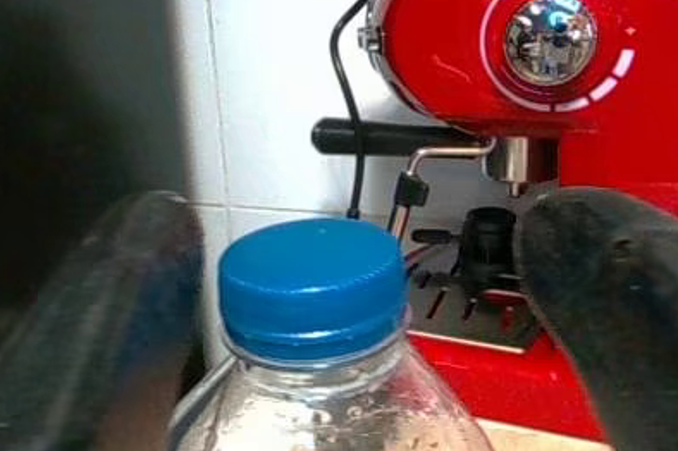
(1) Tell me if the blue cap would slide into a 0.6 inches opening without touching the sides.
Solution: nope
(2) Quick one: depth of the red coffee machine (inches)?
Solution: Maybe 13.8 inches.
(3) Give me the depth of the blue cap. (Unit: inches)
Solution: Depth: 4.5 inches.
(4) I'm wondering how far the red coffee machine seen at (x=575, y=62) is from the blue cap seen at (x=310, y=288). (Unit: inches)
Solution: 11.1 inches or so.
